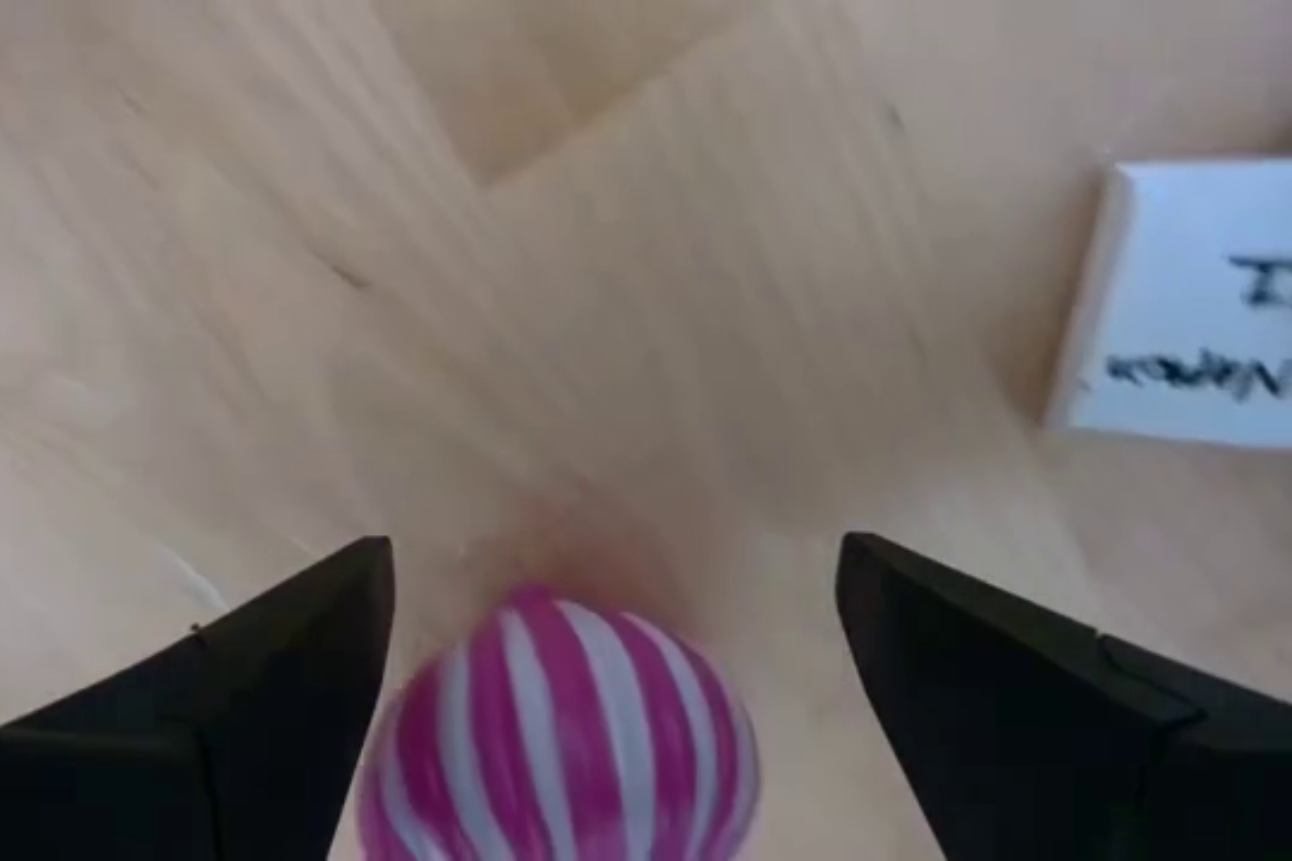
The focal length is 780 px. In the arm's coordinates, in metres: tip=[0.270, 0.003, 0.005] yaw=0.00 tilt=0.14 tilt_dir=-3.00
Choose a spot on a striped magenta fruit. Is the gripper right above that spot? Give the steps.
Striped magenta fruit: pixel (565, 752)
Where the gripper would land: (620, 509)
Error right in the image: about -0.005 m
Error up in the image: about -0.015 m
Image right, in the arm's axes = (cos(yaw), sin(yaw)) = (cos(0.00), sin(0.00)) = (1.000, 0.000)
Image up, in the arm's axes = (-sin(yaw), cos(yaw)) = (0.000, 1.000)
Move = error right * image right + error up * image up = -0.005 * (1.000, 0.000) + (-0.015) * (0.000, 1.000) = (-0.005, -0.015) m
Goal = tip + move = (0.270, 0.003) + (-0.005, -0.015) = (0.265, -0.012) m
Distance to move = sqrt((-0.005)^2 + (-0.015)^2) = 0.016 m
Lined up (within 0.02 m)? 0.016 < 0.02, so yes
